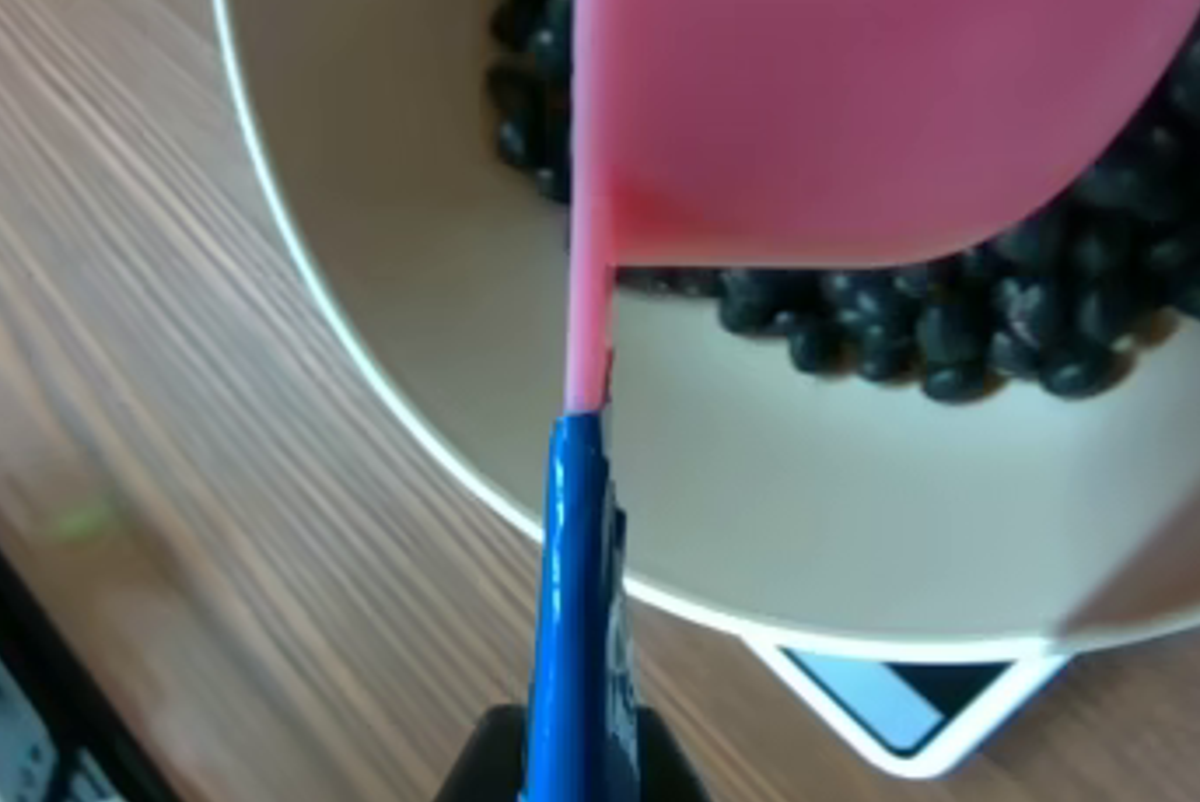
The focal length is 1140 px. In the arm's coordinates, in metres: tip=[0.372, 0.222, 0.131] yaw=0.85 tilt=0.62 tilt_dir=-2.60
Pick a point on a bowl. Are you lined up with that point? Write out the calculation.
Bowl: at (876, 523)
Going straight down, the gripper lands at: (806, 562)
Gap right in the picture ≈ 0.004 m
Gap up in the picture ≈ 0.003 m
Picture right, in the arm's axes = (cos(yaw), sin(yaw)) = (cos(0.85), sin(0.85)) = (0.660, 0.751)
Picture up, in the arm's axes = (-sin(yaw), cos(yaw)) = (-0.751, 0.660)
Move = gap right × picture right + gap up × picture up = 0.004 × (0.660, 0.751) + 0.003 × (-0.751, 0.660) = (0.000, 0.005) m
Goal = tip + move = (0.372, 0.222) + (0.000, 0.005) = (0.372, 0.227) m
Length of the move = √(0.000² + 0.005²) = 0.005 m
Lined up (within 0.02 m)? 0.005 < 0.02, so yes
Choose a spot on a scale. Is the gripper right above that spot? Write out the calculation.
Scale: at (914, 712)
Going straight down, the gripper lands at: (806, 562)
Gap right in the picture ≈ -0.008 m, after correcting for the viewing angle (in raw pixels, the point is right of the landing spot)
Gap up in the picture ≈ -0.063 m
Picture right, in the arm's axes = (cos(yaw), sin(yaw)) = (cos(0.85), sin(0.85)) = (0.660, 0.751)
Picture up, in the arm's axes = (-sin(yaw), cos(yaw)) = (-0.751, 0.660)
Move = gap right × picture right + gap up × picture up = -0.008 × (0.660, 0.751) + (-0.063) × (-0.751, 0.660) = (0.042, -0.048) m
Goal = tip + move = (0.372, 0.222) + (0.042, -0.048) = (0.414, 0.174) m
Length of the move = √(0.042² + (-0.048)²) = 0.064 m
Lined up (within 0.02 m)? 0.064 ≥ 0.02, so no
